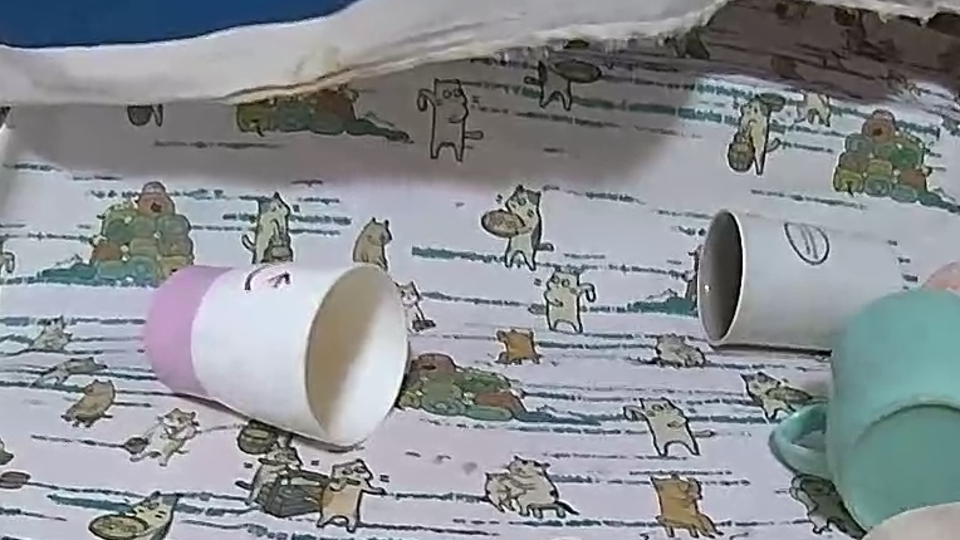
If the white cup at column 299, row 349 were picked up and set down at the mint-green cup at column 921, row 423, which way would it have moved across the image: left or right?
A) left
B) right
B) right
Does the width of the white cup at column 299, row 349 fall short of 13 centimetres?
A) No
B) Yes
B) Yes
